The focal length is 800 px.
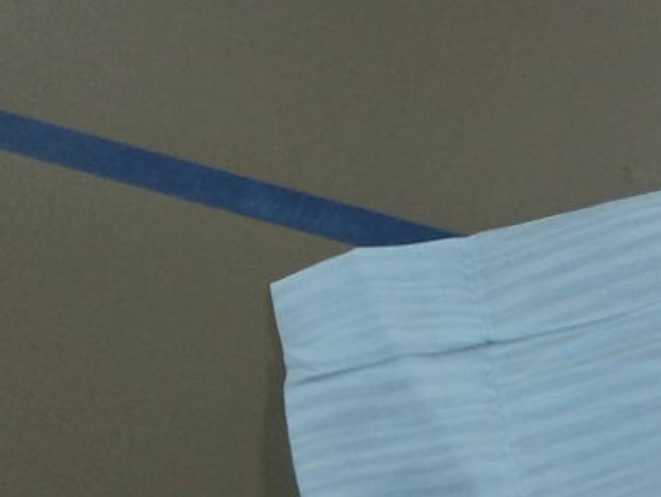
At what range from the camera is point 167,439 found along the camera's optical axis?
17.5 centimetres

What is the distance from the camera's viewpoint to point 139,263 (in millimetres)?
189

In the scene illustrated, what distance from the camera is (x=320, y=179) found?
19.6 centimetres

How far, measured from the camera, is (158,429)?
176 mm

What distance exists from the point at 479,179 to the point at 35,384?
114 millimetres

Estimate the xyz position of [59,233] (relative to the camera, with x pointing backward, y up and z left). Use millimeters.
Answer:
(-192, 4, 64)

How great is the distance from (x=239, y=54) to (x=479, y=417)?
0.109m

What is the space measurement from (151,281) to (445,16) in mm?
103

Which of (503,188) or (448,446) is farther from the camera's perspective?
(503,188)

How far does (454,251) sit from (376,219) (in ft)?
0.066

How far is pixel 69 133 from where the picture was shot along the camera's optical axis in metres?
0.201

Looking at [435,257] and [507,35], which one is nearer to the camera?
[435,257]

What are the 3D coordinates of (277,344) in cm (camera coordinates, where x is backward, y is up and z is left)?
(-18.2, -2.2, 1.2)

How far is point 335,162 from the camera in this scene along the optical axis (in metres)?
0.198

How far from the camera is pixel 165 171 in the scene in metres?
0.197

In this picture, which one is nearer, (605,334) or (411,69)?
(605,334)

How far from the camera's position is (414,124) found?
0.661 ft

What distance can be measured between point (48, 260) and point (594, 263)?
12.8cm

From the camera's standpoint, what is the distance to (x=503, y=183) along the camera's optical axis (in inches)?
7.70

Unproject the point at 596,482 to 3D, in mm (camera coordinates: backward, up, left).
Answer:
(-169, -50, -57)

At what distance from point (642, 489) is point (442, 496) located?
0.044 m
